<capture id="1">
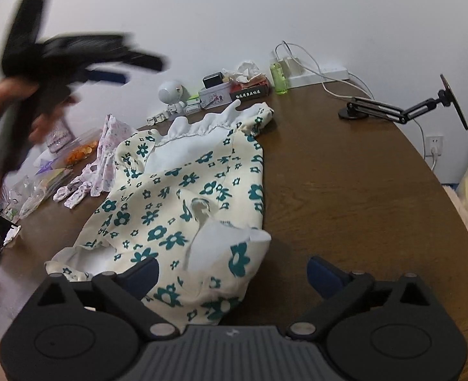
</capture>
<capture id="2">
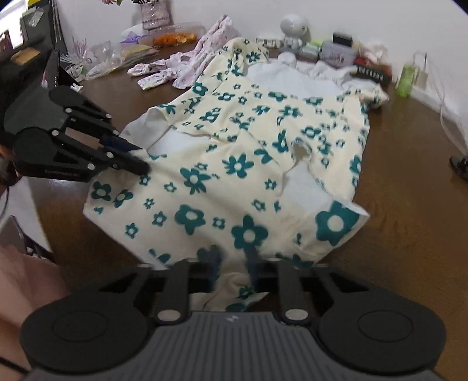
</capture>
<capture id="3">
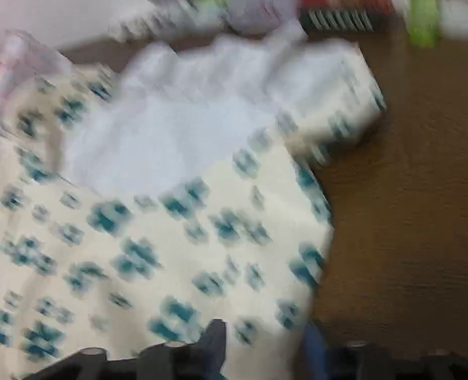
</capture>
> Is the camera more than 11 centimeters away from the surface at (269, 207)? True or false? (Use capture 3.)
true
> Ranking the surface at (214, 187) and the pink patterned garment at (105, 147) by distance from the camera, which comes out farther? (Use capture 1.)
pink patterned garment at (105, 147)
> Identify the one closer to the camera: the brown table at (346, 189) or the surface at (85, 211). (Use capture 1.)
brown table at (346, 189)
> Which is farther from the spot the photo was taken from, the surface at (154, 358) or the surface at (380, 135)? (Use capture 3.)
surface at (380, 135)
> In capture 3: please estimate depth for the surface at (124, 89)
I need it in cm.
37.8
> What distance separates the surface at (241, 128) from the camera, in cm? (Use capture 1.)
43.0
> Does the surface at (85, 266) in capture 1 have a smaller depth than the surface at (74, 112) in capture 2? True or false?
false
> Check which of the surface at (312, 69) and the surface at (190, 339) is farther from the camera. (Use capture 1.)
surface at (312, 69)
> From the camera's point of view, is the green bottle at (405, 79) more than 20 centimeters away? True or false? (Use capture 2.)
true
